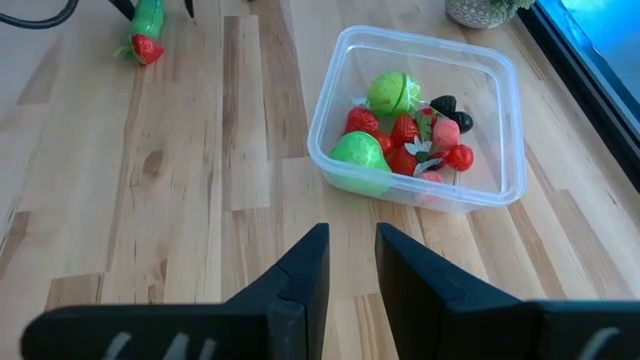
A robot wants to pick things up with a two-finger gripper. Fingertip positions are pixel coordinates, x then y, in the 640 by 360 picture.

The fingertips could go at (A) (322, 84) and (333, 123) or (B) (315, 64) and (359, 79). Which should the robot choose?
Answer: B

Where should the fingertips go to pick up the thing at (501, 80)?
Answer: [[302, 98], [353, 108]]

